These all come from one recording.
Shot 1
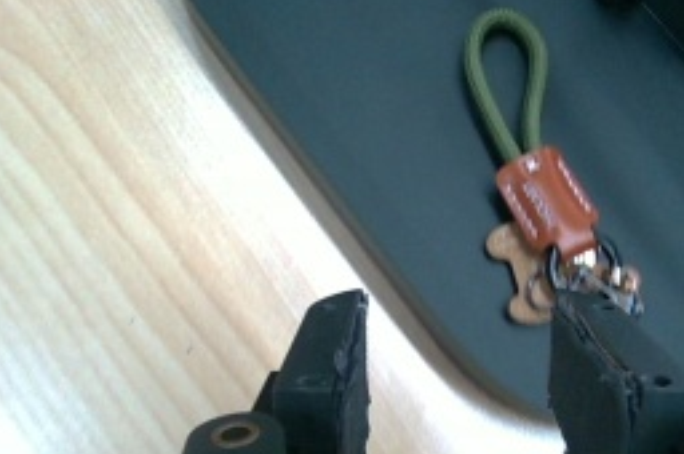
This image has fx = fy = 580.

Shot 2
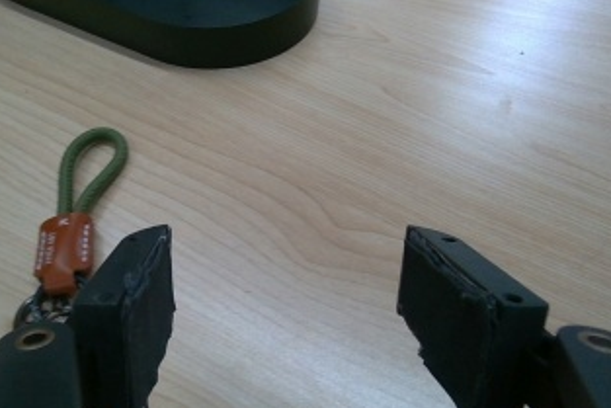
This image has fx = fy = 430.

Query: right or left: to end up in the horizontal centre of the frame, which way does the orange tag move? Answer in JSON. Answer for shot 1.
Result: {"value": "left"}
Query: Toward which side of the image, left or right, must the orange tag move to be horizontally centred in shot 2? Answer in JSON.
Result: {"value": "right"}
